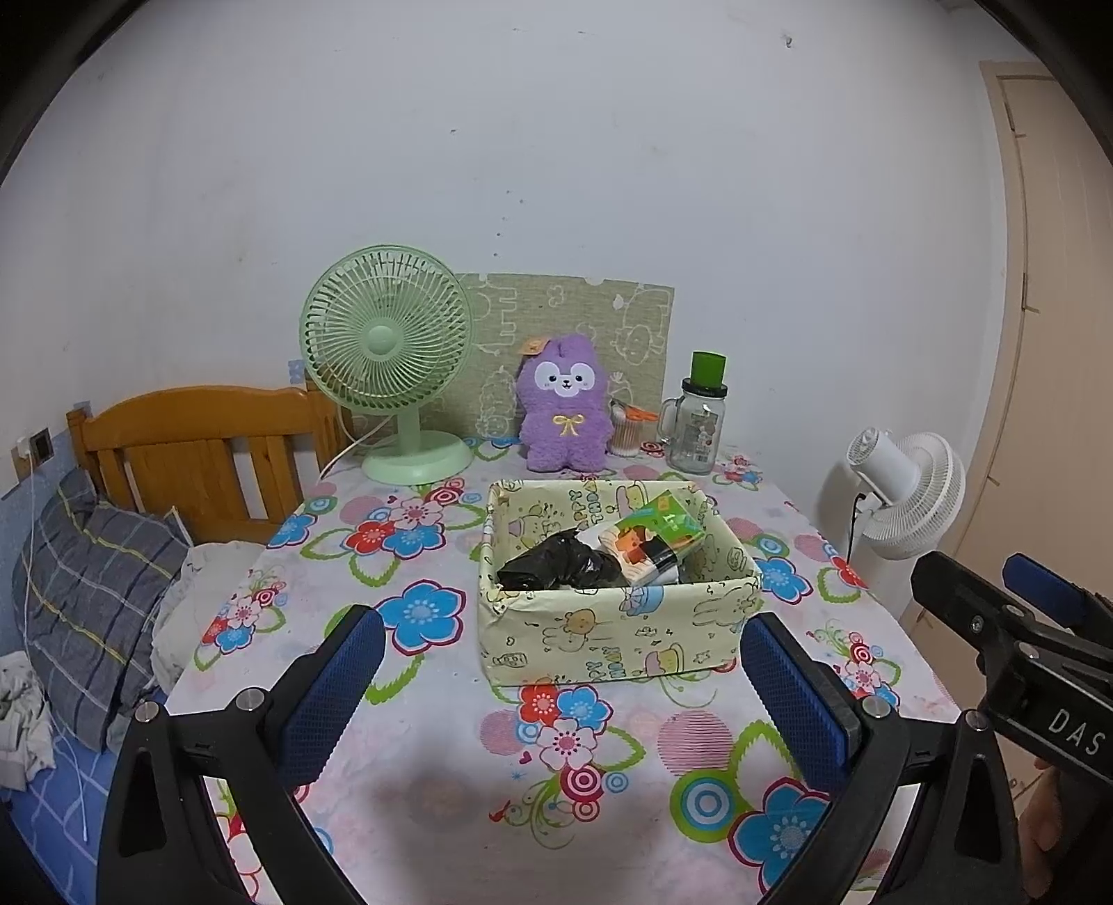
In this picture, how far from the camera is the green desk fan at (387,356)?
approximately 0.452 m

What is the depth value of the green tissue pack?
approximately 0.335 m

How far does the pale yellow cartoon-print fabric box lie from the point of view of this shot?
approximately 0.267 m

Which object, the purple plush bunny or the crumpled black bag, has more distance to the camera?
the purple plush bunny

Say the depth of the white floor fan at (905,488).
approximately 0.651 m

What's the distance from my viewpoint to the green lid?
approximately 0.591 m

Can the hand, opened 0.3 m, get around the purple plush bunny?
yes

